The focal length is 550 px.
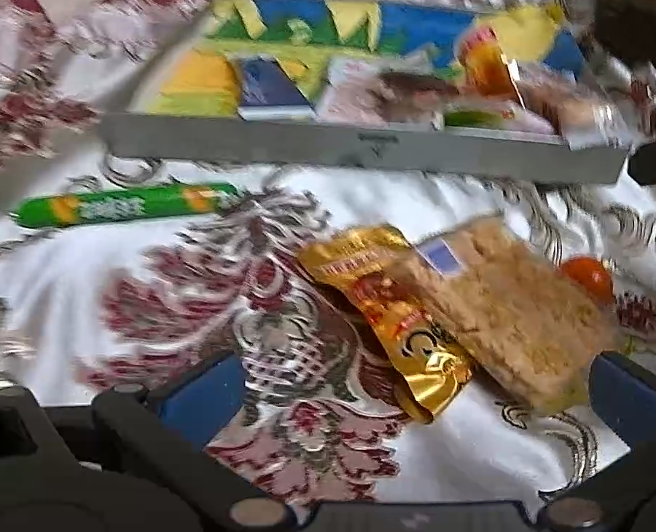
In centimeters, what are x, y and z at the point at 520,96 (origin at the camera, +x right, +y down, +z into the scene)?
(13.0, -11.6, 34.1)

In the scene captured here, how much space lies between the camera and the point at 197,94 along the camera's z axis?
404mm

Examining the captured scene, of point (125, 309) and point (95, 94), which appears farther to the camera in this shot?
point (95, 94)

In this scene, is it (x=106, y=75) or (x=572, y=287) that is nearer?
(x=572, y=287)

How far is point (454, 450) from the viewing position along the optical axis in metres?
0.197

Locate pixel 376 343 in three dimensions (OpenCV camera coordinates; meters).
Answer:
(0.021, 0.035, 0.239)

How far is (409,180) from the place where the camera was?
12.60 inches

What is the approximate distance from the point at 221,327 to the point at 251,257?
44 mm

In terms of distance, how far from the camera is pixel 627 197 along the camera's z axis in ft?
1.109

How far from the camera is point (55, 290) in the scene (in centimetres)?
22.4

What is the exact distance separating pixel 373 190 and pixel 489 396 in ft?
0.466

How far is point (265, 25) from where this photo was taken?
496 mm

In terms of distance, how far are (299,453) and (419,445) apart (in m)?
0.047

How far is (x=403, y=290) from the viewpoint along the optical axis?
24.4 centimetres

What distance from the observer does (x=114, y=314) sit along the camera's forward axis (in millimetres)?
223

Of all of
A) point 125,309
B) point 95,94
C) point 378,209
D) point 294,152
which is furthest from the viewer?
point 95,94

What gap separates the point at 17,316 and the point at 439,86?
276 mm

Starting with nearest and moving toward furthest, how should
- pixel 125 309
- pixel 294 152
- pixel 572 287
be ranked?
pixel 125 309 → pixel 572 287 → pixel 294 152

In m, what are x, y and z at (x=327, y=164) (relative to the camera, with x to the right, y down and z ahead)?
(-0.001, -0.062, 0.332)

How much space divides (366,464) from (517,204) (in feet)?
0.628

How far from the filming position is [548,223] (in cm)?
30.7

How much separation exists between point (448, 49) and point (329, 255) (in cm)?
31.2
